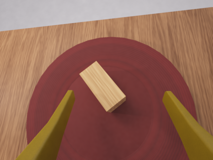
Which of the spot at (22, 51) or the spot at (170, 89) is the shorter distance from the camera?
the spot at (170, 89)
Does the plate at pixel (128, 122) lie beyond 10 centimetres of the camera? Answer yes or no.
yes
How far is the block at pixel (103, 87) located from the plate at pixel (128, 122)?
6.5 centimetres
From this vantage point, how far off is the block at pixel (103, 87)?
14.3 centimetres
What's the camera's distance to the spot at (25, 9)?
161.1 centimetres
